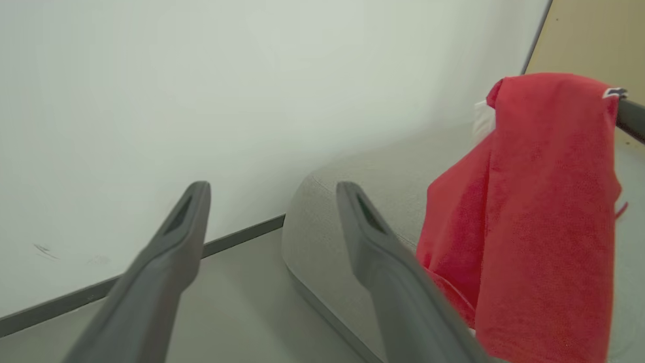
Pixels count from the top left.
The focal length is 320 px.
Q: How big is the hanging red garment along its longest side?
A: It measures roughly 0.246 m.
Q: From the camera's point of view, which is nearer: the seat or the hanging red garment?
A: It's the hanging red garment.
Q: how far is the hanging red garment from the seat in real life
A: Roughly 0.404 m in a straight line.
